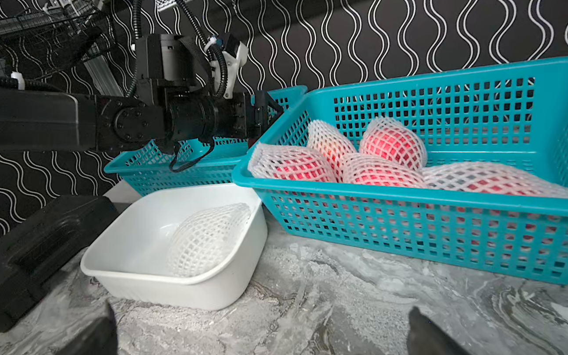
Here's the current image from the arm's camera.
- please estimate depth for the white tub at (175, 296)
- 327 mm
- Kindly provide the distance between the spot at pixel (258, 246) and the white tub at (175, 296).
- 108 mm
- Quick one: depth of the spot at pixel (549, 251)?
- 239 mm
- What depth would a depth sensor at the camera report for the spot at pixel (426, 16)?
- 463 mm
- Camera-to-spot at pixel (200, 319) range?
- 338 mm
